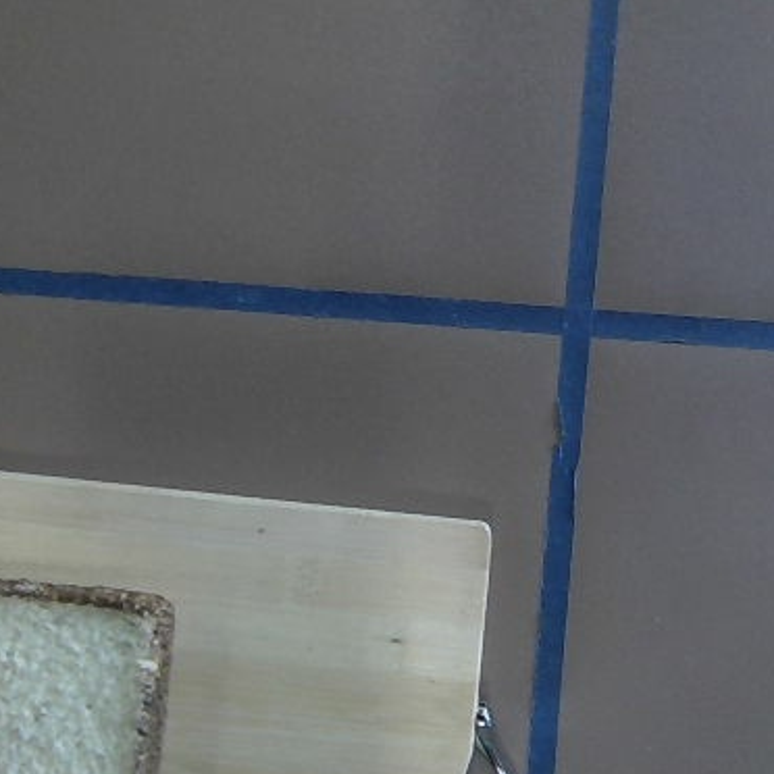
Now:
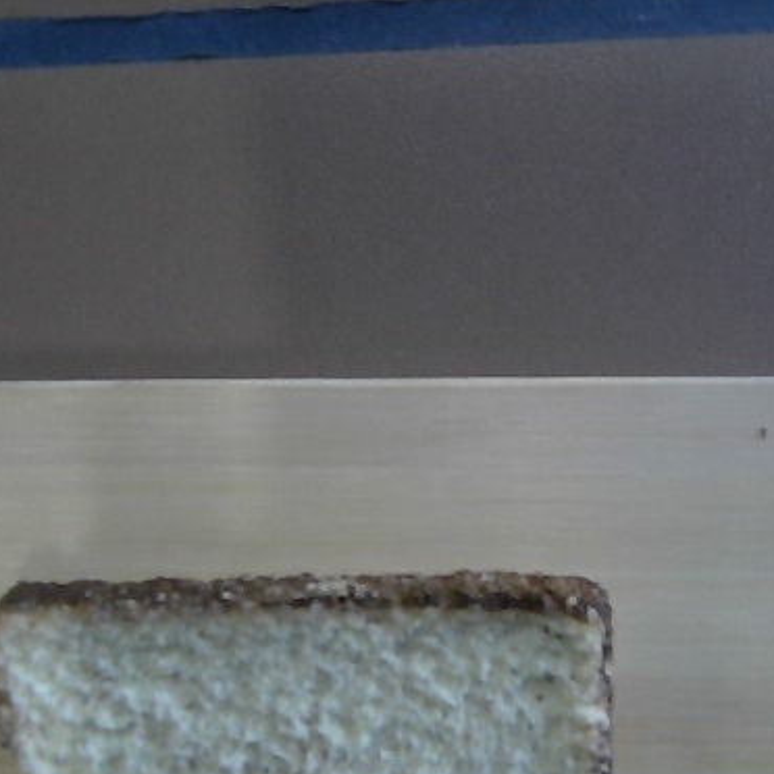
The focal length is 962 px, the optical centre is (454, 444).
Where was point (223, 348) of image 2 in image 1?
[0, 452]
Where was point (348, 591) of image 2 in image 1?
[33, 590]
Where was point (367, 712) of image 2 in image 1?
[37, 652]
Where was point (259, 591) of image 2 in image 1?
out of view
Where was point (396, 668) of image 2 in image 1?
[53, 632]
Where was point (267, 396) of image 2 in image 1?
[13, 483]
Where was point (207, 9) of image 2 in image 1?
[10, 268]
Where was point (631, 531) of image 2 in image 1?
[192, 574]
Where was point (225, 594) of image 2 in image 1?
out of view
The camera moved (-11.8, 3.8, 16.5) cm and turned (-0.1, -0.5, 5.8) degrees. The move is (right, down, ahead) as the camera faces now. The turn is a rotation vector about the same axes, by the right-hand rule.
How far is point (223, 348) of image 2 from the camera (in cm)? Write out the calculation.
Match in image 1: (0, 452)
Lens distortion: small
Corrected for the turn = (0, 452) rotated by (0.1, 0.5, -5.8) degrees = (13, 496)
Shift in x = 13 - 223 = -210 px
Pixels from centre = 13 - 454 = -441 px
Depth = (focal length * move right - pixels from centre * move ahead) / shift = (962 * (-11.8) - (-441) * 16.5) / (-210) = (-11351.6 - (-7276.5)) / (-210) = -4075.1 / (-210) = 19.4 cm
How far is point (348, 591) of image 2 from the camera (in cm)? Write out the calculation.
Match in image 1: (33, 590)
Lens distortion: small
Corrected for the turn = (33, 590) rotated by (0.1, 0.5, -5.8) degrees = (60, 629)
Shift in x = 60 - 348 = -288 px
Pixels from centre = 60 - 454 = -394 px
Depth = (focal length * move right - pixels from centre * move ahead) / shift = (962 * (-11.8) - (-394) * 16.5) / (-288) = (-11351.6 - (-6501)) / (-288) = -4850.6 / (-288) = 16.8 cm
